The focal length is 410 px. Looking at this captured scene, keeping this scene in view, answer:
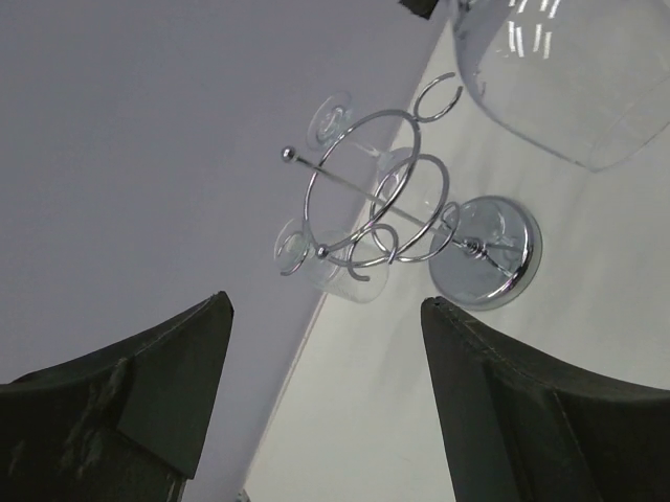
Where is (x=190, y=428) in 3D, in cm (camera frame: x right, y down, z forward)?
(-4.0, 4.7, 11.0)

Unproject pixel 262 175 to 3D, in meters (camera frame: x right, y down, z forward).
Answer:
(-0.115, -0.123, 0.623)

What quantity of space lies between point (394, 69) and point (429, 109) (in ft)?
0.316

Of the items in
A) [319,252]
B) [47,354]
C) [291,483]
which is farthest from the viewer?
[291,483]

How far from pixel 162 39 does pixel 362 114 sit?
0.322 metres

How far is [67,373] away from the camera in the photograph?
82 millimetres

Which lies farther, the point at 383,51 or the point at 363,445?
the point at 383,51

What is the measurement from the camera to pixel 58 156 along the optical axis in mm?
471

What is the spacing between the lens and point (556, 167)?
0.480 meters

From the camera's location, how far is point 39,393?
2.54 inches

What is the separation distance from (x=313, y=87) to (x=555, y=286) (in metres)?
0.442

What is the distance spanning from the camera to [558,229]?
0.456 metres

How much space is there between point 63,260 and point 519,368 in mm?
568

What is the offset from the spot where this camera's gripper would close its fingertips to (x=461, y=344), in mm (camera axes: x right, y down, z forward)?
(38, 4, -44)

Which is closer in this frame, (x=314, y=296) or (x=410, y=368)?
(x=410, y=368)

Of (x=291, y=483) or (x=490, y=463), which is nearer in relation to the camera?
(x=490, y=463)

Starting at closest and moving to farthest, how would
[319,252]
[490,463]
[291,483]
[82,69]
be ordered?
[490,463] < [319,252] < [82,69] < [291,483]

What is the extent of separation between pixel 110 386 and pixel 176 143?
52.8 cm

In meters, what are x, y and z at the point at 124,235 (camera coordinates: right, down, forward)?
(-0.282, -0.027, 0.537)

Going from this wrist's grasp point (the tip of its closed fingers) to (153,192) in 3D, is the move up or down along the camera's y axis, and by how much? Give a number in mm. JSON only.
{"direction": "up", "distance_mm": 103}

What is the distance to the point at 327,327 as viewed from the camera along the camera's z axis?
70.2cm

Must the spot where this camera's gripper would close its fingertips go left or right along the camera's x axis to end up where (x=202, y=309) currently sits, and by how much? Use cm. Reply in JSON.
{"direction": "left", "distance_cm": 3.6}

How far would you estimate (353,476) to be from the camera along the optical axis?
1.845ft

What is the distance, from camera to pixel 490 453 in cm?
8.7

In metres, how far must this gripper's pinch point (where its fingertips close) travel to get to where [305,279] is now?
0.573

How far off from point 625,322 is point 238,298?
51.1cm

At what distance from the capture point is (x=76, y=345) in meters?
0.540
